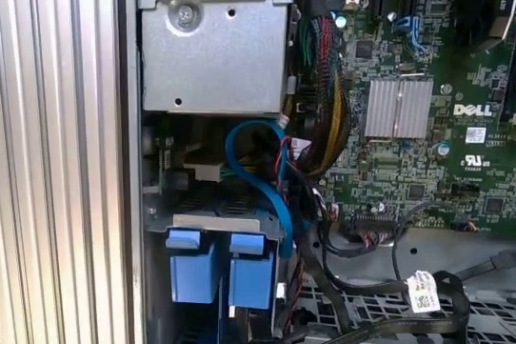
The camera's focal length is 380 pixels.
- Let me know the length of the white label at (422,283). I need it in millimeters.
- 23 millimeters.
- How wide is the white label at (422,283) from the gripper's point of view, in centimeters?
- 1.4 centimeters.
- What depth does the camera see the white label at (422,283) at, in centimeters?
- 19.7 centimeters.
